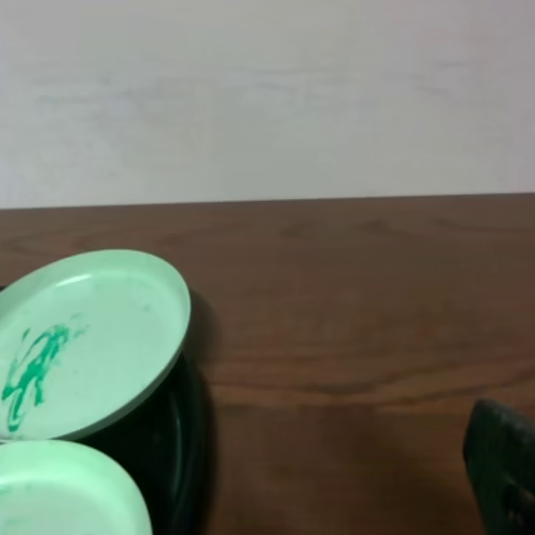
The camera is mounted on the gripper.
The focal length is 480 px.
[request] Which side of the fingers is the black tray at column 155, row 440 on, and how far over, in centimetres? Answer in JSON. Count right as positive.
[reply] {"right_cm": -4.0}
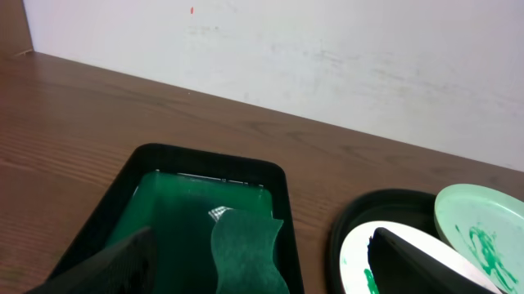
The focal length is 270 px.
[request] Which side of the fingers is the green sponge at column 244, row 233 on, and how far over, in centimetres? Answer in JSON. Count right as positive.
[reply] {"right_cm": -1.9}
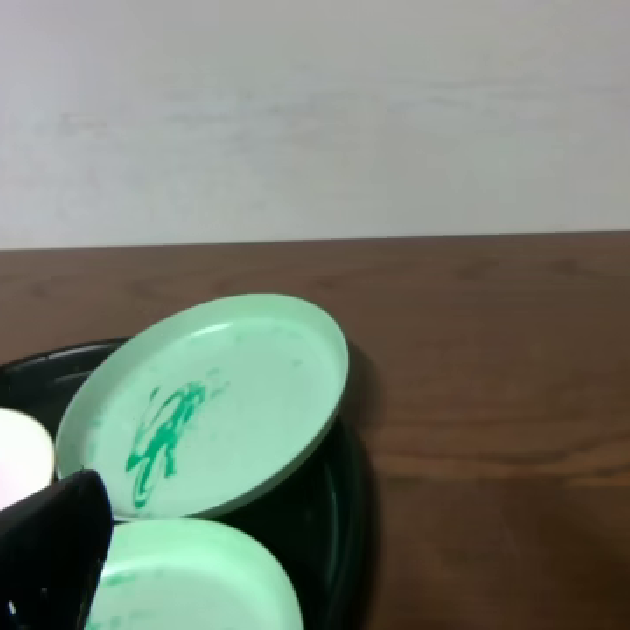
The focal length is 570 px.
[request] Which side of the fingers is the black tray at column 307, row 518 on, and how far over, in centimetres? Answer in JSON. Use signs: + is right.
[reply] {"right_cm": -4.0}
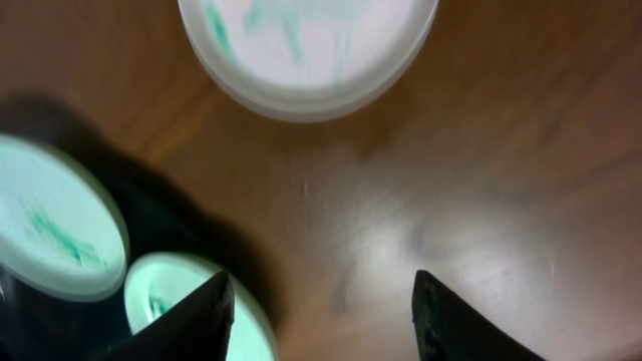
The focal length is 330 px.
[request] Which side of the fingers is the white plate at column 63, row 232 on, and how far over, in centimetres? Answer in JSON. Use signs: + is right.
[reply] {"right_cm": -26.8}
